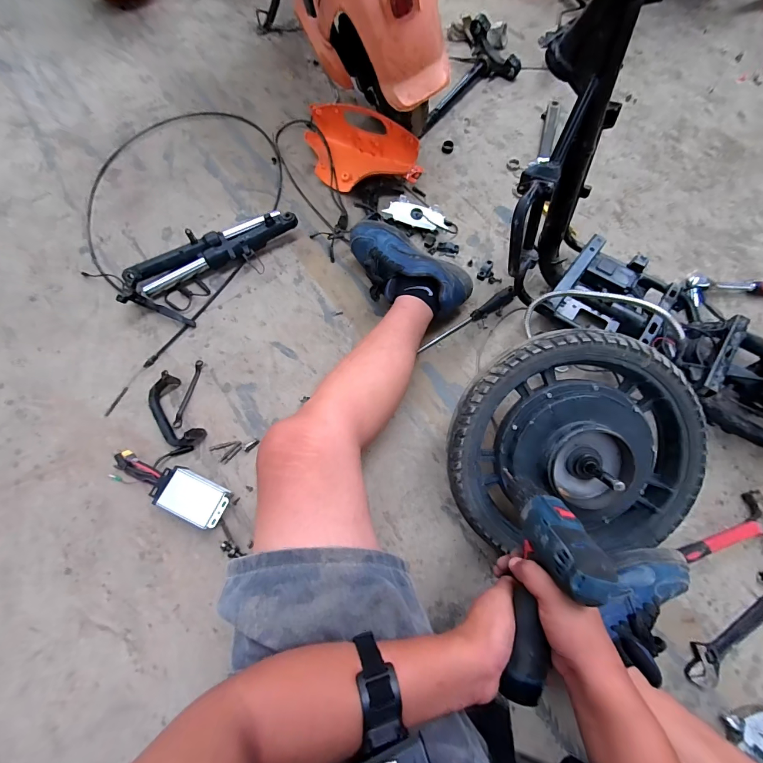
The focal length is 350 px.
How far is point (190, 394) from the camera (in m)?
0.69
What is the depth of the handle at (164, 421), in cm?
66.5
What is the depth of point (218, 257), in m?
0.75
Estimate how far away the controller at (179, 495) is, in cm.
61.0
